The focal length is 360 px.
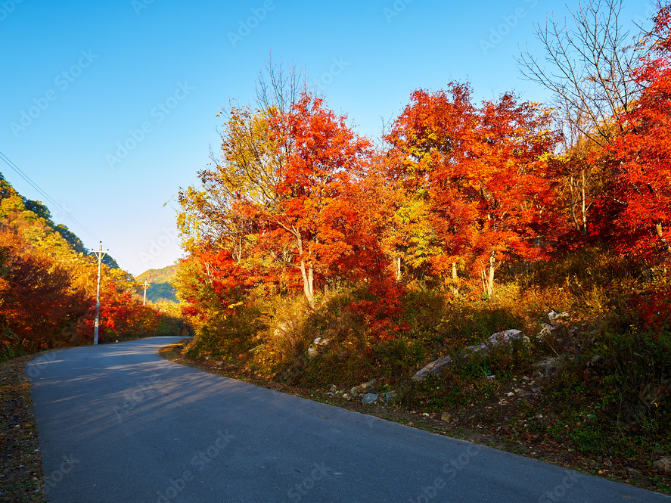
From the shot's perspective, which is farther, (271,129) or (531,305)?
(271,129)

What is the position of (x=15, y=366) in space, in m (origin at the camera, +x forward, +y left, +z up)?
(13.90, 12.03, -4.33)

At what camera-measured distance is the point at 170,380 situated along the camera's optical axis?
10956mm

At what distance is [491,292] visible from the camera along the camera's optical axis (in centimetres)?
1130

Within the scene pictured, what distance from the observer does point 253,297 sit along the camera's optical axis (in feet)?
57.4

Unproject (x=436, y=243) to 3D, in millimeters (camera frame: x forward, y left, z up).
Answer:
(15274, -4366, 333)

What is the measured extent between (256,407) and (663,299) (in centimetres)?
819

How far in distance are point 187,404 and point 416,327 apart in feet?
19.5

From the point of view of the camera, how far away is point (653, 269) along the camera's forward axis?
753 cm

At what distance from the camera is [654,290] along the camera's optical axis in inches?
276

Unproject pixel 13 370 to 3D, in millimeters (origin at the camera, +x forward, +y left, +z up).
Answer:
(12828, 11176, -4122)

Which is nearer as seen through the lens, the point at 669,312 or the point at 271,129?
the point at 669,312

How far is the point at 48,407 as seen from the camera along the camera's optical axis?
25.1 feet

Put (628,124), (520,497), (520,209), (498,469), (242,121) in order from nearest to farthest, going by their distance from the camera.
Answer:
1. (520,497)
2. (498,469)
3. (628,124)
4. (520,209)
5. (242,121)

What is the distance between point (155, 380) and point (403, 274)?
1041 cm

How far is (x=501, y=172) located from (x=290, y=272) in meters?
9.63

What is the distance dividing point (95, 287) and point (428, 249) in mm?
37227

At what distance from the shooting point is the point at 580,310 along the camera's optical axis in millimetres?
7743

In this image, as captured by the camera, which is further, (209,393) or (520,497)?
(209,393)

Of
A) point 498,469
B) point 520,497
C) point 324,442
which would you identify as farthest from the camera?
point 324,442

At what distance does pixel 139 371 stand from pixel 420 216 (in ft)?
39.9

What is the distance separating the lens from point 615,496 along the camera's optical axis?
12.3 feet

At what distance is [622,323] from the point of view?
6589 mm
